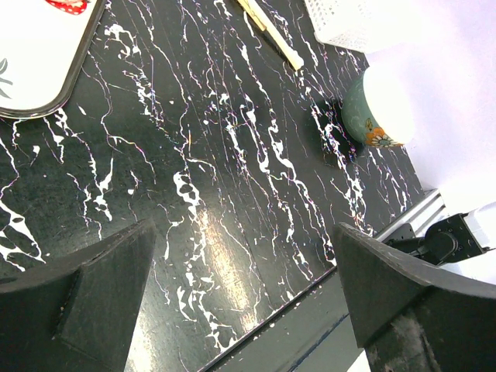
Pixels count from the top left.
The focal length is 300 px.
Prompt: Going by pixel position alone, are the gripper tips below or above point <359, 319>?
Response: above

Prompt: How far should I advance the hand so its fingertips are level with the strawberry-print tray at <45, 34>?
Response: 23 centimeters

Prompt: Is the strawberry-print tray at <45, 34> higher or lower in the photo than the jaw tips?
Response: higher

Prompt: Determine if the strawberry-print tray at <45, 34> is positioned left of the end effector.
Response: yes

